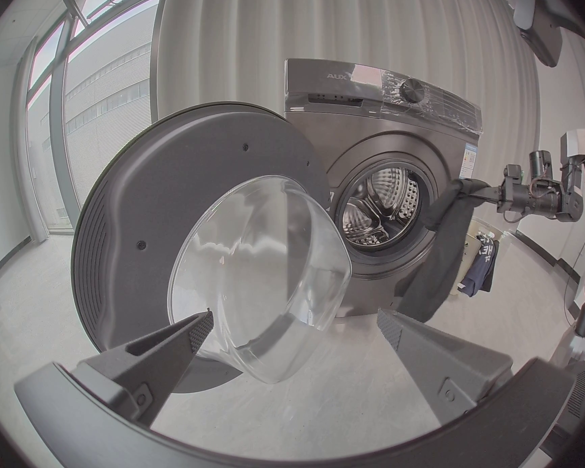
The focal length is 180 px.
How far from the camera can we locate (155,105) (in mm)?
683

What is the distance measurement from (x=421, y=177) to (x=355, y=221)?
0.42 metres

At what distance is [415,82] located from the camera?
27.3cm

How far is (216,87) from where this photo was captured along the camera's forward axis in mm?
676

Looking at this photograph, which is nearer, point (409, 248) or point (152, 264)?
point (152, 264)

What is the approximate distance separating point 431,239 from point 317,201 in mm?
475

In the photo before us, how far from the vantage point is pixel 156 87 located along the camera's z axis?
613 mm

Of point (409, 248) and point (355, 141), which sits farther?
point (409, 248)

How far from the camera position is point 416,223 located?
528 mm

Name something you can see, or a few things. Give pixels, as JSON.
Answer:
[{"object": "pleated pale curtain", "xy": [238, 33]}]

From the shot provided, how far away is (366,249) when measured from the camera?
1.959 feet

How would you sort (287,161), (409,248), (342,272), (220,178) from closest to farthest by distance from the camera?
1. (220,178)
2. (287,161)
3. (342,272)
4. (409,248)

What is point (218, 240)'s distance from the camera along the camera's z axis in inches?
6.94

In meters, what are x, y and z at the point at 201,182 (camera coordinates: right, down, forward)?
(-0.080, -0.045, 0.141)

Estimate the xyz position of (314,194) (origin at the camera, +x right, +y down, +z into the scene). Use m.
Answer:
(0.042, -0.075, 0.324)

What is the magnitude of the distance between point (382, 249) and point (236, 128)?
1.980ft

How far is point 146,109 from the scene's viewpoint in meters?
0.70

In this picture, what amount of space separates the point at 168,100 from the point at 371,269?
1.27m
